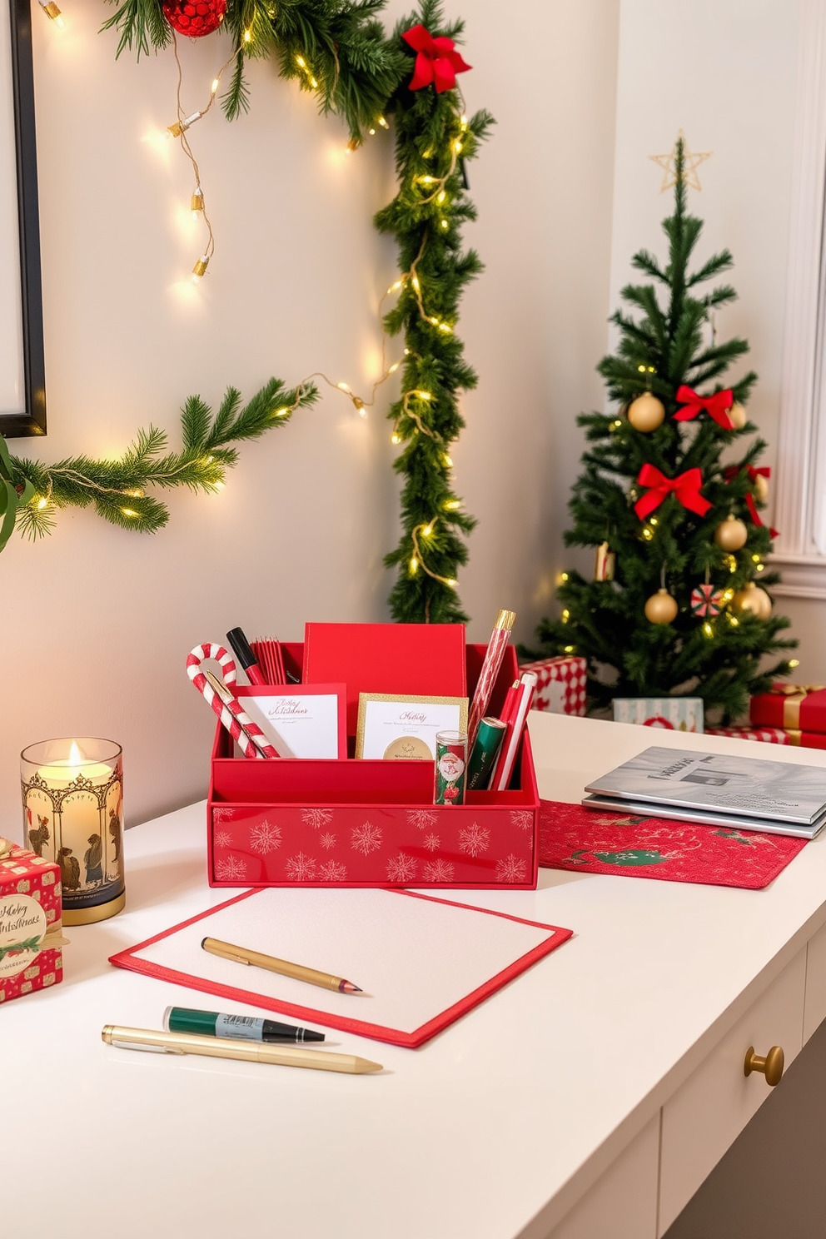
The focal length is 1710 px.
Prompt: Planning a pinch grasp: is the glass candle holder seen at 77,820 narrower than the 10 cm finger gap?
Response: yes

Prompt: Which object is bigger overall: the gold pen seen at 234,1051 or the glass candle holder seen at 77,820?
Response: the gold pen

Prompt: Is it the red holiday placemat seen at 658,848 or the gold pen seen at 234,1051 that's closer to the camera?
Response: the gold pen

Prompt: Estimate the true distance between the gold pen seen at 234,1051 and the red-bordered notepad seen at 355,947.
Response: roughly 12.4 cm

